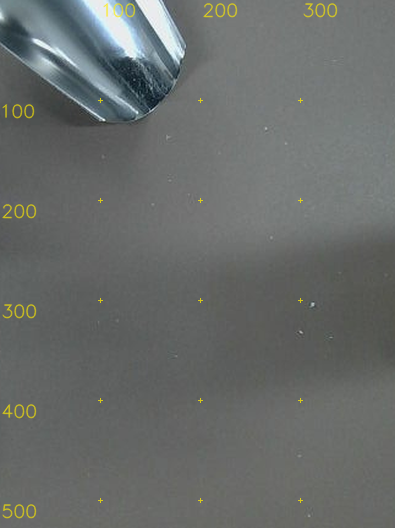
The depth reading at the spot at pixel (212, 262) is 36.3cm.
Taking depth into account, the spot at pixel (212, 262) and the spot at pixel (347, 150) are 11.3cm apart.
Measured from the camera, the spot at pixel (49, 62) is 31.8cm away.
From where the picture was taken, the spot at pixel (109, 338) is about 36.4cm away.
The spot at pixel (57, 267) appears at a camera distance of 35.6cm.
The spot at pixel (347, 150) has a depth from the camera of 36.1cm.
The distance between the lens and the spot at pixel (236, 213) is 36.1cm.
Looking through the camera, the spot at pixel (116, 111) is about 33.9cm away.
